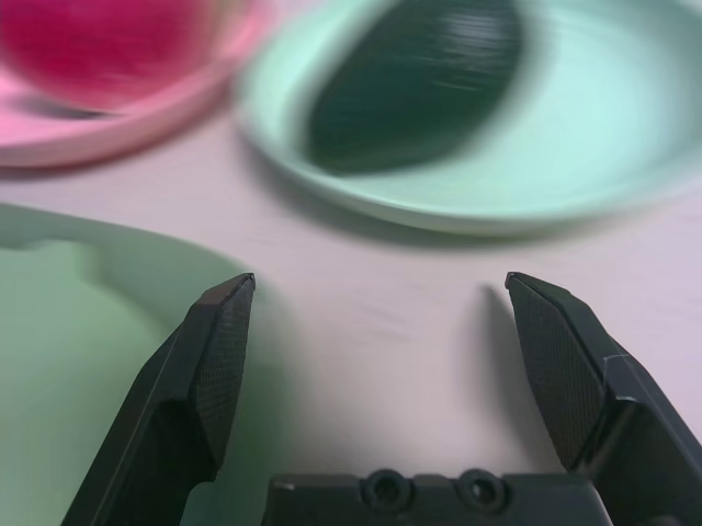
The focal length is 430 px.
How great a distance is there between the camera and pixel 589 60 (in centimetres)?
18.9

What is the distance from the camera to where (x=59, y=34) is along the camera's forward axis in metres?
0.19

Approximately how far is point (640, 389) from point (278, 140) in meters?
0.15

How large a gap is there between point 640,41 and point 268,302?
0.650ft

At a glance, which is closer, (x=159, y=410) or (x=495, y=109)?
(x=159, y=410)

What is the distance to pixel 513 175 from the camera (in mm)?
162

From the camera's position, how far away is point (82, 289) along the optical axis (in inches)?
5.94

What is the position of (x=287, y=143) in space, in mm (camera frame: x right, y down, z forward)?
(-24, -50, 182)

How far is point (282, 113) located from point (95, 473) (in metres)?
0.16

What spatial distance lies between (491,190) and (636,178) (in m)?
0.05

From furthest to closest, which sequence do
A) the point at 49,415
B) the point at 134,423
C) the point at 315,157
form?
the point at 315,157, the point at 49,415, the point at 134,423

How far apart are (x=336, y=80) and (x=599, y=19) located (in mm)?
127

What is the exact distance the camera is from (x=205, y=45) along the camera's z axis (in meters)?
0.20

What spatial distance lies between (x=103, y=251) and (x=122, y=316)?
32mm

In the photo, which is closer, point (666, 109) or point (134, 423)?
point (134, 423)

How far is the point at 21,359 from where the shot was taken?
138mm

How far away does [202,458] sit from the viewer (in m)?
0.09

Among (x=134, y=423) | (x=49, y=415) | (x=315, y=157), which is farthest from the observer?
(x=315, y=157)

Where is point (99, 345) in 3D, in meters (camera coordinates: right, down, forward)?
(-0.079, 0.027, 0.138)

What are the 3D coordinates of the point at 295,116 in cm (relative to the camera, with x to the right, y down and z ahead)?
(-2.2, -6.5, 19.2)

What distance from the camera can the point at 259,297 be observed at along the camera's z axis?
14.3 centimetres

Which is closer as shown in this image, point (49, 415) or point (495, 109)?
point (49, 415)

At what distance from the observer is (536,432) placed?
0.368ft
